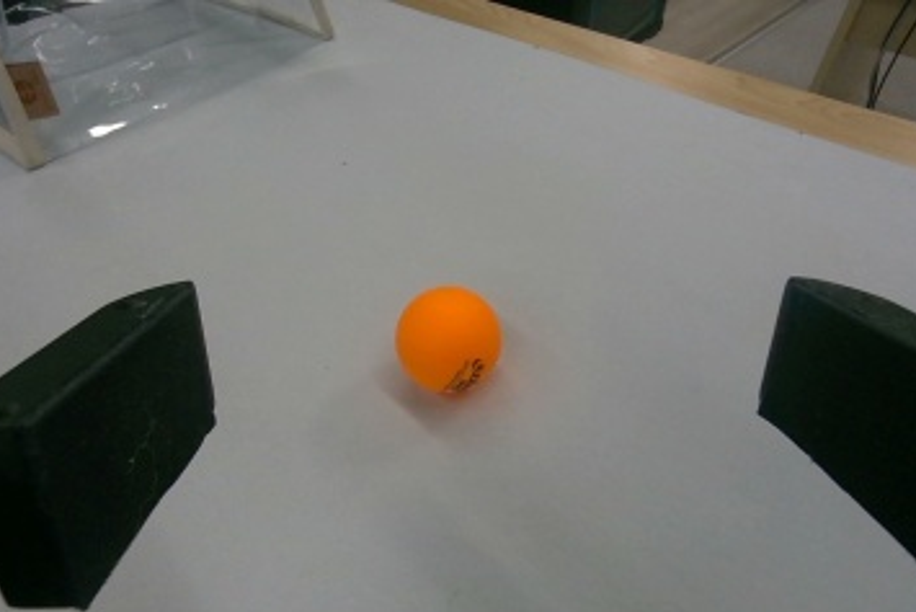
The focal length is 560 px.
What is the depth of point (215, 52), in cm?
45.0
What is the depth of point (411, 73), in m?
0.413
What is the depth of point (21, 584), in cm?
5.9
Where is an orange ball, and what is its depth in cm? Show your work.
Position in the image: (447, 326)
Endpoints: (447, 287), (447, 393)
Apparent span = 393 - 287 = 106 px
Physical span ≈ 3.9 cm
Depth = focal length * physical span / apparent span = 560 * 3.9 / 106 = 20.6 cm
